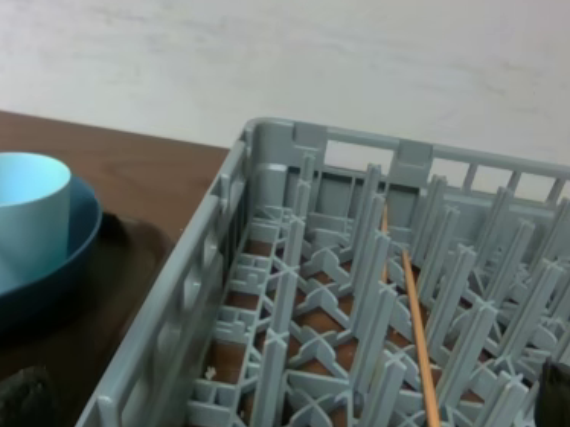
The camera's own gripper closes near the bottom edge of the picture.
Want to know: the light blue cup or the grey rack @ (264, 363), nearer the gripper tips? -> The closer one is the grey rack.
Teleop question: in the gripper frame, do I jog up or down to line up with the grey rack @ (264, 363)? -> It's down in the gripper's frame.
